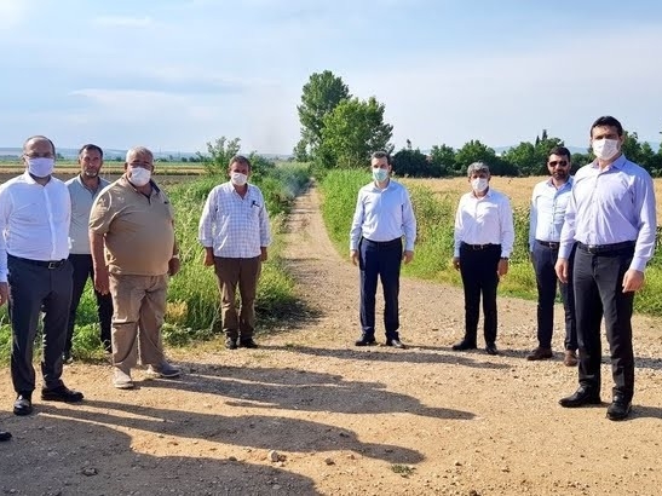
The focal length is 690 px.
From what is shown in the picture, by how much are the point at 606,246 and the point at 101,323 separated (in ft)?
15.3

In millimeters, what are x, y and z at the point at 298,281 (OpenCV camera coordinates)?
(-550, 561, 11687)

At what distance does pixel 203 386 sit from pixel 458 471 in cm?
253

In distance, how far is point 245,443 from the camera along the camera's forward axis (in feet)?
14.9

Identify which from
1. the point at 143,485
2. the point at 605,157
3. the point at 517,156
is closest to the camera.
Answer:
the point at 143,485

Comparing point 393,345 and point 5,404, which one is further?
point 393,345

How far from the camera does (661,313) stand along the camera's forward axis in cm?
902

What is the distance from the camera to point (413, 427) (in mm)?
4801

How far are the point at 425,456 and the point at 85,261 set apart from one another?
3.70 metres

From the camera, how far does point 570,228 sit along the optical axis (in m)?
5.44

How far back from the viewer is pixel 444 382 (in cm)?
587

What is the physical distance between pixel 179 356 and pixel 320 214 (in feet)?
68.7

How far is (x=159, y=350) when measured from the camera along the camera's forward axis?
6.02 meters

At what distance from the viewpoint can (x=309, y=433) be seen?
15.5 ft

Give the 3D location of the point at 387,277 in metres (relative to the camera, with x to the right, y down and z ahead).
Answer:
(0.59, 0.31, 7.12)

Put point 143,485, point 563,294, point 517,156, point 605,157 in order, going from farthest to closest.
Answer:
point 517,156 → point 563,294 → point 605,157 → point 143,485

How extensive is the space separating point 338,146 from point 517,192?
13996 mm

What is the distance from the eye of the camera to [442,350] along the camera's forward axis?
23.3 feet

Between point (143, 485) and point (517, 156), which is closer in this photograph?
point (143, 485)

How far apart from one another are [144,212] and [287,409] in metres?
1.95

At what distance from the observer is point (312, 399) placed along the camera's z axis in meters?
5.49

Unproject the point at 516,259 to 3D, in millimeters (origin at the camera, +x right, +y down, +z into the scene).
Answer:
(3340, 207, 12422)

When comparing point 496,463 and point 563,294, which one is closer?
point 496,463
